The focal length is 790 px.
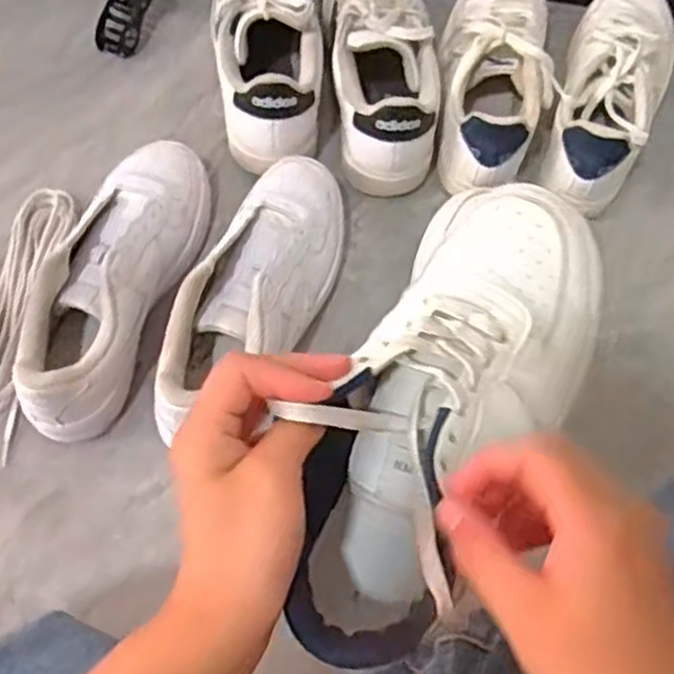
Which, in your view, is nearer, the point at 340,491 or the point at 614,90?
the point at 340,491

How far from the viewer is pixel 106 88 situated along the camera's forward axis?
73.3cm

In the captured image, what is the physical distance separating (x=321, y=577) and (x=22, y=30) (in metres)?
0.639

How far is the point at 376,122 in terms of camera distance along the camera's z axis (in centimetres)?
61.8

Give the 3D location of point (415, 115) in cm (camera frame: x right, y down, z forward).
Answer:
(6.2, -17.6, 61.8)

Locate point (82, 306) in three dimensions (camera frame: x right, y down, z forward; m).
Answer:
(-0.185, -0.023, 0.571)

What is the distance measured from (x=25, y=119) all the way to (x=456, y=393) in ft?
1.819

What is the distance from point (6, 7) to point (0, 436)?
0.450m

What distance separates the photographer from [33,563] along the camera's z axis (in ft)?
1.862

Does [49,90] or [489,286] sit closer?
[489,286]

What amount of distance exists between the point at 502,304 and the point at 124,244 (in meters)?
0.308

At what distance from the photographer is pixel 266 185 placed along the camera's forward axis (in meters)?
0.629

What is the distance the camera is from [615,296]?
663mm

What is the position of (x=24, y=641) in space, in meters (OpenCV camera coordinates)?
(-0.160, 0.155, 0.404)

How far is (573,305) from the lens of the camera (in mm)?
386

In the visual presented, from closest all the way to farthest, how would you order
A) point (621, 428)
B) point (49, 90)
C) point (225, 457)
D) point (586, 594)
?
point (586, 594), point (225, 457), point (621, 428), point (49, 90)

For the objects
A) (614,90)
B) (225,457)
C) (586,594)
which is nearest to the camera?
(586,594)

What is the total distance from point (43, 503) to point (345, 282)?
28.8 centimetres

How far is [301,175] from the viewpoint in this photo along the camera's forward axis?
634 millimetres

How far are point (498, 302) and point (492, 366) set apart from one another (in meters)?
0.031

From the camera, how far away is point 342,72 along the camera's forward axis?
644mm

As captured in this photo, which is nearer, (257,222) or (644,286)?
(257,222)

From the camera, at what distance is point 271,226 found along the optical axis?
1.984 ft
